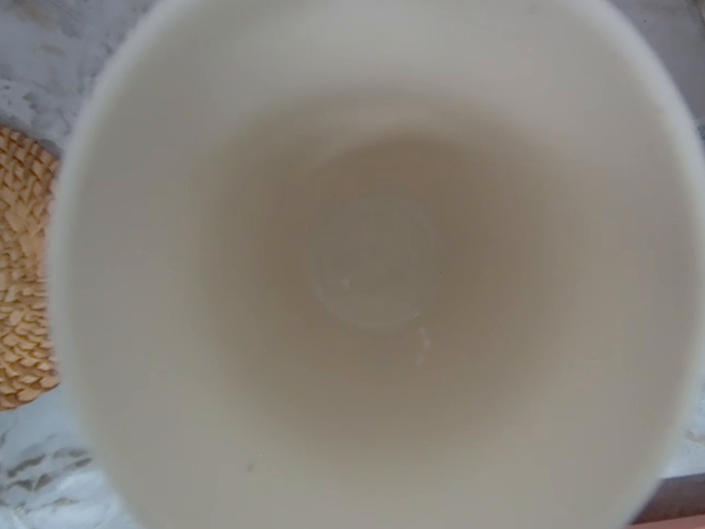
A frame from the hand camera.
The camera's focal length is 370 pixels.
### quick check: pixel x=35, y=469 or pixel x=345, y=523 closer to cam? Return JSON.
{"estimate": "pixel x=345, y=523"}

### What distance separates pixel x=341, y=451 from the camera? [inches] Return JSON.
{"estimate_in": 2.7}

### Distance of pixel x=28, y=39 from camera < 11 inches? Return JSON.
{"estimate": true}

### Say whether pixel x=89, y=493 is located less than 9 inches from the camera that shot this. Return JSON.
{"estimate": true}

